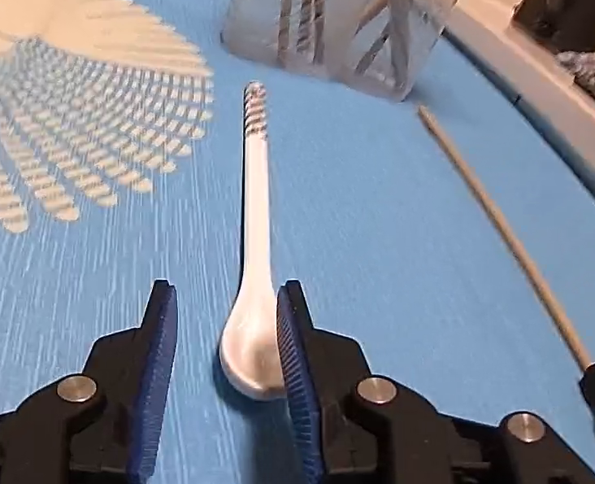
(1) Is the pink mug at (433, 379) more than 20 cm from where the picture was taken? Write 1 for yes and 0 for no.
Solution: No pink mug in this image.
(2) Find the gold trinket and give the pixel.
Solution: Can't see any gold trinket.
(3) Guess how far the spot at pixel (1, 452) is from the lens. In centimetres, please.
Solution: 6.5
(4) Is there a blue cloth in this image? Write 1 for yes and 0 for no.
Solution: 1
